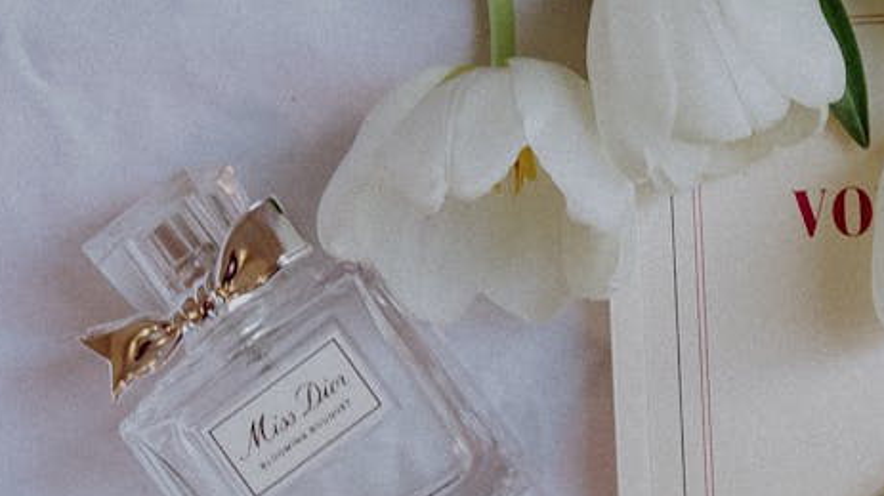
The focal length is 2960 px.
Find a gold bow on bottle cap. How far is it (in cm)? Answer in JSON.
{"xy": [205, 300], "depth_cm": 58.6}
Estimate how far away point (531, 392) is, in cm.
61.5
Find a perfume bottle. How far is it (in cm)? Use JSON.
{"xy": [285, 403], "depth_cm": 61.0}
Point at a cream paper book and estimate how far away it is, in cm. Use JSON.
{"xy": [808, 359], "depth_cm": 60.3}
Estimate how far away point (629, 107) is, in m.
0.531
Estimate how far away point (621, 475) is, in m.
0.606
